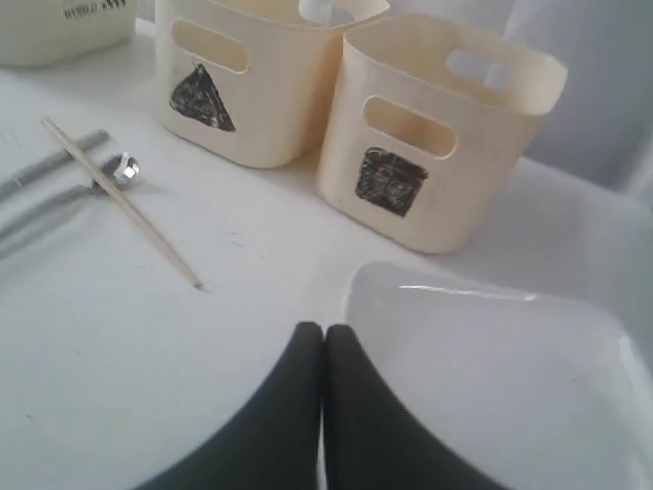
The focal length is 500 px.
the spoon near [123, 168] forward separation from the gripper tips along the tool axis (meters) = 0.316
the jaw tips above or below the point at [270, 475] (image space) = above
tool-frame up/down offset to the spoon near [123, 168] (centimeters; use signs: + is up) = -3.3
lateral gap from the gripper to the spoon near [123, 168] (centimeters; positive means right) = -16.5
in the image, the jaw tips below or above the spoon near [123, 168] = below
